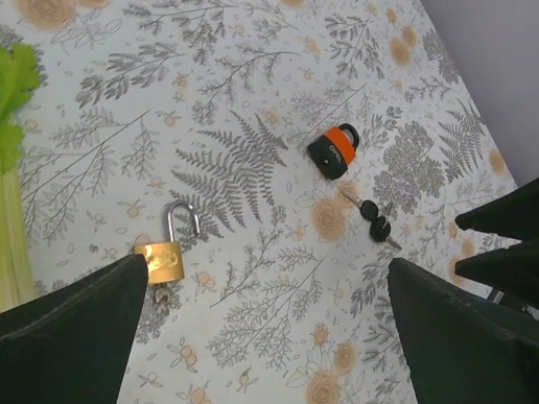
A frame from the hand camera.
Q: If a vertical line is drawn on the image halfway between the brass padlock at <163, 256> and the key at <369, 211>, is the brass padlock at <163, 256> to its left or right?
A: left
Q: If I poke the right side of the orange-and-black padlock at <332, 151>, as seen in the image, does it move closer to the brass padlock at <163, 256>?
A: yes
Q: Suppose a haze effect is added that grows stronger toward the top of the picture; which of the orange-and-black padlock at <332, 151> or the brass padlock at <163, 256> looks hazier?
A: the orange-and-black padlock
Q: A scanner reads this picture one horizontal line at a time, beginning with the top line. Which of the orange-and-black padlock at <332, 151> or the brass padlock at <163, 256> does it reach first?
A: the orange-and-black padlock
